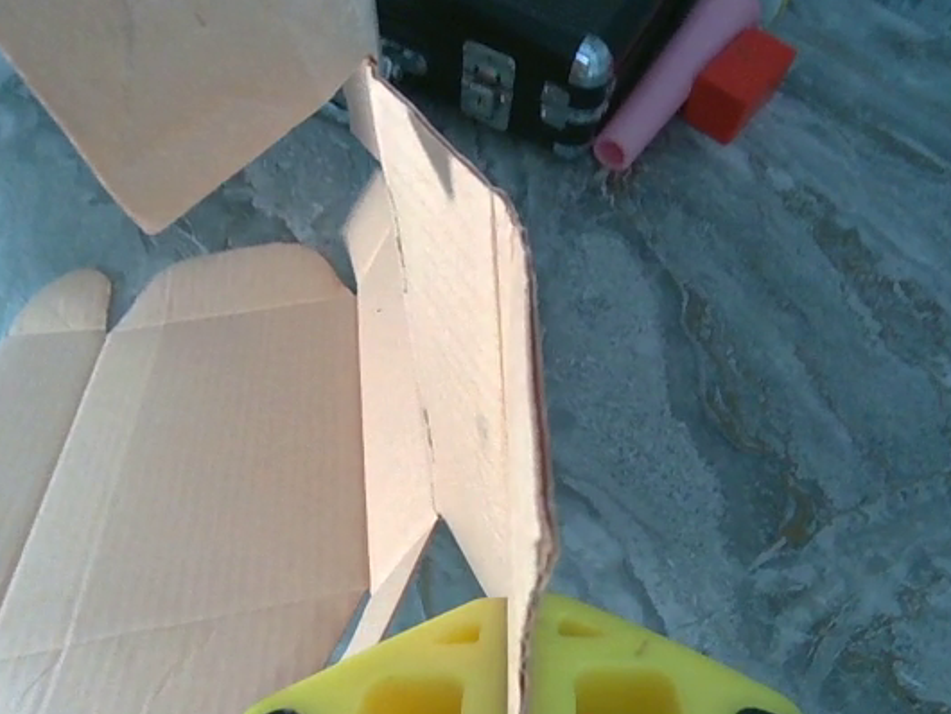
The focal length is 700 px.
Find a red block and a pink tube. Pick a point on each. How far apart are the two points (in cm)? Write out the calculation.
Red block: pixel (741, 83), depth ≈ 35.7 cm
Pink tube: pixel (661, 88), depth ≈ 35.4 cm
Gap across the image ≈ 4.3 cm
Depth gap = 35.7 - 35.4 = 0.3 cm
Distance = sqrt(gap across the image^2 + depth gap^2) = sqrt(4.3^2 + 0.3^2) = 4.3 cm
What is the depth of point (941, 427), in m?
0.305
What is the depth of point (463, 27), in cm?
31.4
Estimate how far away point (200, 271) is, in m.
0.301
